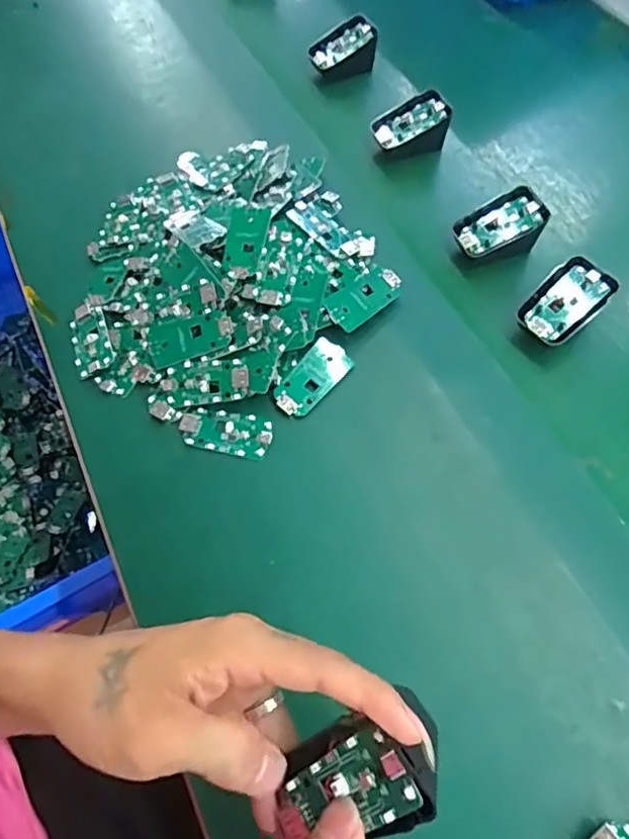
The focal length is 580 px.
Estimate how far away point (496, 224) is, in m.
0.454
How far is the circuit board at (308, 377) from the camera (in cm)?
41.6
